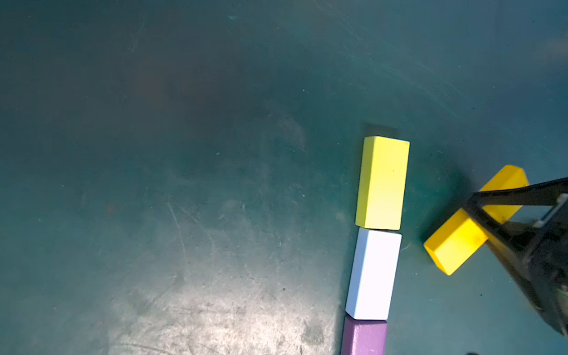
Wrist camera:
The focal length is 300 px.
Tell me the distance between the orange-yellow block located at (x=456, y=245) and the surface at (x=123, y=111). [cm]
Roughly 23.0 centimetres in a straight line.
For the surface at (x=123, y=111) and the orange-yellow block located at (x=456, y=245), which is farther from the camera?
That would be the orange-yellow block located at (x=456, y=245).
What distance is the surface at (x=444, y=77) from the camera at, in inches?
The depth is 8.9 inches.
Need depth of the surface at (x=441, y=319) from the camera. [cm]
It's 24.7 centimetres away.
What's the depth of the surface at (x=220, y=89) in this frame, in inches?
Looks like 7.2 inches.
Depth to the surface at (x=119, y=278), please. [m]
Depth: 0.178 metres.
